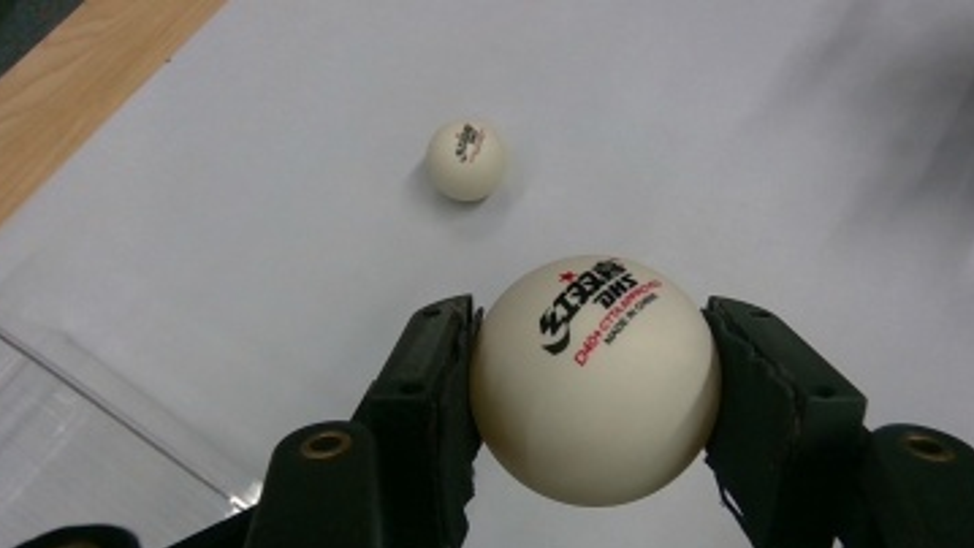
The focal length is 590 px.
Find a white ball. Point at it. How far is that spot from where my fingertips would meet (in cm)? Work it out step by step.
Where the fingertips would meet: at (584, 365), depth: about 11.4 cm
White ball: at (465, 153), depth: about 27.9 cm
Forward = object depth - fingertip depth = 27.9 - 11.4 = 16.5 cm
Right of the fingertips: about -4.2 cm
Down from the fingertips: about -8.9 cm
Straight-line distance = sqrt(forward^2 + right^2 + down^2) = sqrt(16.5^2 + (-4.2)^2 + (-8.9)^2) = 19.2 cm
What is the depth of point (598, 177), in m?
0.318
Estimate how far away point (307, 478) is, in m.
0.064
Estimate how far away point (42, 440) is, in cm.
27.1
